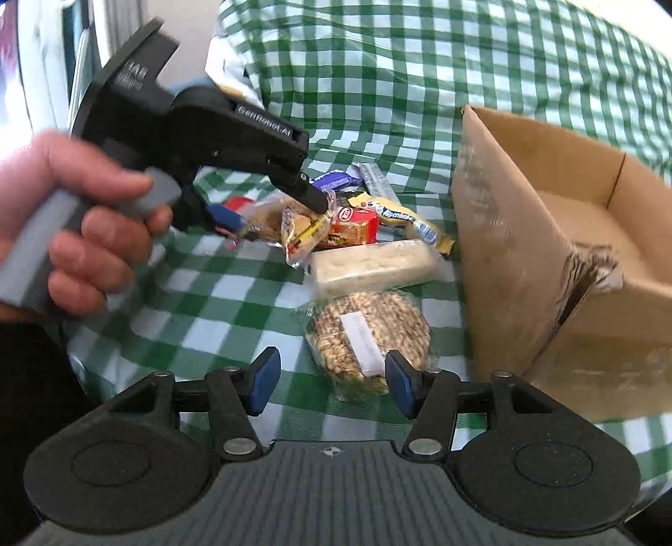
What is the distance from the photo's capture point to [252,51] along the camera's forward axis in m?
0.497

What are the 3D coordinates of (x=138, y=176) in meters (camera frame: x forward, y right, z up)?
(0.121, -0.090, 0.049)

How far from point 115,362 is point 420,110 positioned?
2.051 feet

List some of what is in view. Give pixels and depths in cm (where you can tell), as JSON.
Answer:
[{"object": "pale wrapped bar", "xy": [374, 265]}, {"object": "open cardboard box", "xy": [588, 235], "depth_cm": 32.8}]

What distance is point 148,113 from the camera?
121mm

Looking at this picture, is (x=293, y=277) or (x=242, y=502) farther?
(x=293, y=277)

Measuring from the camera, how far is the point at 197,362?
0.196 metres

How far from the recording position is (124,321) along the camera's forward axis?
212mm

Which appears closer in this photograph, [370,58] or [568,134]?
[568,134]

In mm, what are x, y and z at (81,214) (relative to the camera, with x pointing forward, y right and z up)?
(112, -120, 32)

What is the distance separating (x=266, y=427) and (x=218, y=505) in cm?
13.9

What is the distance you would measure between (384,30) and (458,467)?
704mm

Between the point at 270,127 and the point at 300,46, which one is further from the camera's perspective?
the point at 300,46

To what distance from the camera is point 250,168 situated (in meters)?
0.175

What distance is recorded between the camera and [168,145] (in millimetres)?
143

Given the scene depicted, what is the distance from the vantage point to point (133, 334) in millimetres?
205

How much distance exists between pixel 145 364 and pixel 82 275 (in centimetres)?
10.0

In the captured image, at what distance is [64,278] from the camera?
105mm
